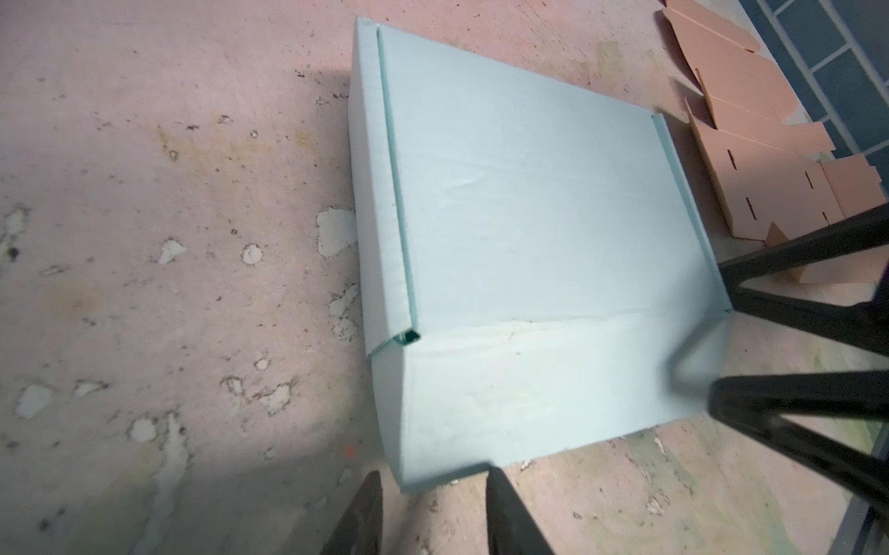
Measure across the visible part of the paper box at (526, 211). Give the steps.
Real span: about 14.0 cm
Endpoints: (500, 63), (569, 448)
Span in the image = sqrt((569 - 500)^2 + (448 - 63)^2) = 391 px
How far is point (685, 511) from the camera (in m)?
0.153
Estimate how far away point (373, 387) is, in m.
0.110
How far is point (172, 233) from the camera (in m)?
0.105
